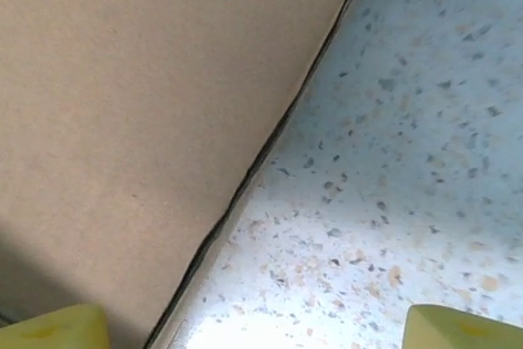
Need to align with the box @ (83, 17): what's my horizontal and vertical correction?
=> Move 5.2 centimeters left and 3.8 centimeters up to align with the box.
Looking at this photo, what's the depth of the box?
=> Depth: 15.4 centimeters.
